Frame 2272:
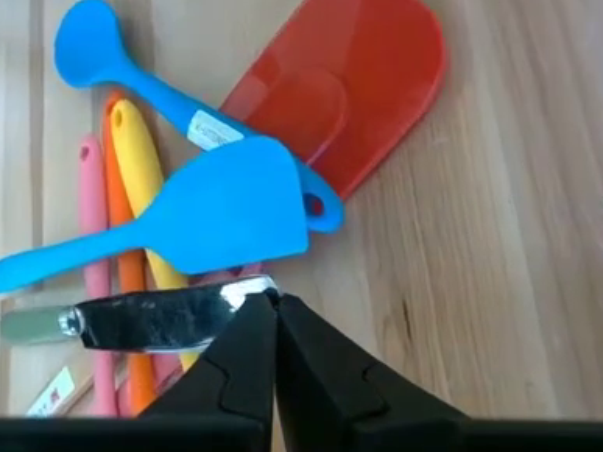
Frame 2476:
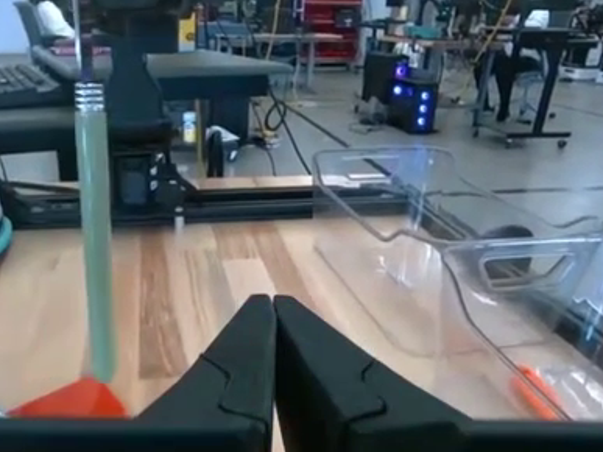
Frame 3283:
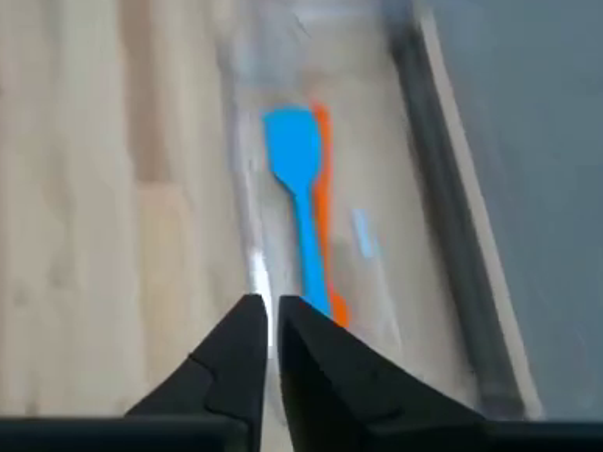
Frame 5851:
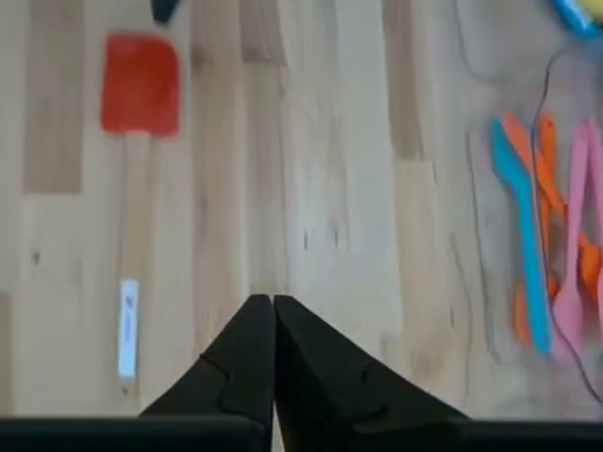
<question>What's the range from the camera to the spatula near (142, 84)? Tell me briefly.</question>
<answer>Looks like 15.9 inches.</answer>
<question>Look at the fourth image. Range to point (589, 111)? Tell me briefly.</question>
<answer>20.5 inches or so.</answer>
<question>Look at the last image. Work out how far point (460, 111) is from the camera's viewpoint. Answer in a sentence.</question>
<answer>I'd estimate 19.0 inches.</answer>
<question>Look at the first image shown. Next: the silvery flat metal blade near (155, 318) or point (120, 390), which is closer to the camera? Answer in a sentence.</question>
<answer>The silvery flat metal blade near (155, 318) is closest.</answer>
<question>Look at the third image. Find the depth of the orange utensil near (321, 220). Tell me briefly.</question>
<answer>14.9 inches.</answer>
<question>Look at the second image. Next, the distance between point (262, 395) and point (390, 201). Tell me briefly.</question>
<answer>26.0 inches or so.</answer>
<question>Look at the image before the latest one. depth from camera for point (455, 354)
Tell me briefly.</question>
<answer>Estimated at 15.0 inches.</answer>
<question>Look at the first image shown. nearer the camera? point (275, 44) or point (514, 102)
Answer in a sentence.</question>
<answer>Pretty sure it's point (514, 102).</answer>
